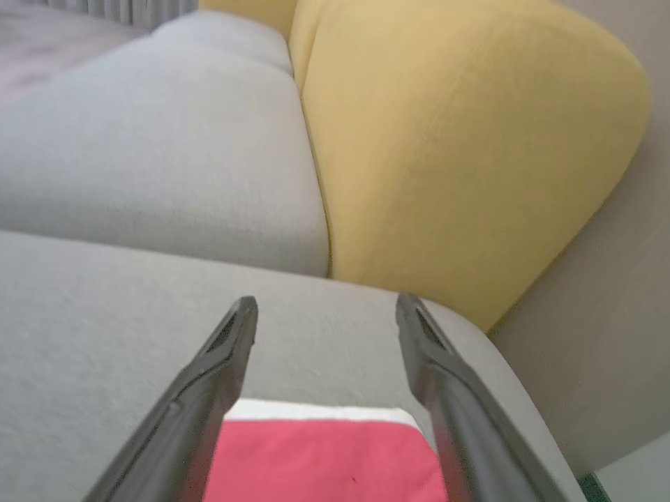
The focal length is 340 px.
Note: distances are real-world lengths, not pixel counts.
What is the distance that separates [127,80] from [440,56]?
624 millimetres

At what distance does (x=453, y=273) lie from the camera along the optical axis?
50.0 cm

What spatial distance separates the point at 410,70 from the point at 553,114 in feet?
0.567

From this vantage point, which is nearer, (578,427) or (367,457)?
(367,457)

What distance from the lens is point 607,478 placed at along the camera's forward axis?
0.501 metres

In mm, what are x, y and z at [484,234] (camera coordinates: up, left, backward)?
(21, -196, -465)

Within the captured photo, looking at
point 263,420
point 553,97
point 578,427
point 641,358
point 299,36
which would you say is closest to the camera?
point 263,420

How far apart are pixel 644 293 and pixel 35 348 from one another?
61.3cm

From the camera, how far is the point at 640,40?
1.567 feet

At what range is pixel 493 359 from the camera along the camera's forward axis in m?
0.381

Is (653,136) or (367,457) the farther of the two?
(653,136)

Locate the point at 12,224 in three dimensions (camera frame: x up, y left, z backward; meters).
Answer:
(0.034, 0.397, -0.403)

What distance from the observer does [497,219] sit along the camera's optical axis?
45.2 centimetres

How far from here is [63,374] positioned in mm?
204

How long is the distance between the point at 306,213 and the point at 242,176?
114 millimetres

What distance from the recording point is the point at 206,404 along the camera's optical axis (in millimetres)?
69

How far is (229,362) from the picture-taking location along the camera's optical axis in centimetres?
8.0

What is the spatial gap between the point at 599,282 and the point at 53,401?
0.600 metres

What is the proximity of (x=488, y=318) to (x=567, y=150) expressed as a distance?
0.280m

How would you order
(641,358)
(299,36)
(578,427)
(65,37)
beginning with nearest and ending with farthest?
(641,358) < (578,427) < (299,36) < (65,37)

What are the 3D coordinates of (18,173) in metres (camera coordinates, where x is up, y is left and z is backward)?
(0.098, 0.394, -0.412)

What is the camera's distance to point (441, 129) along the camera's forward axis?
1.302ft

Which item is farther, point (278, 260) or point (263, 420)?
point (278, 260)
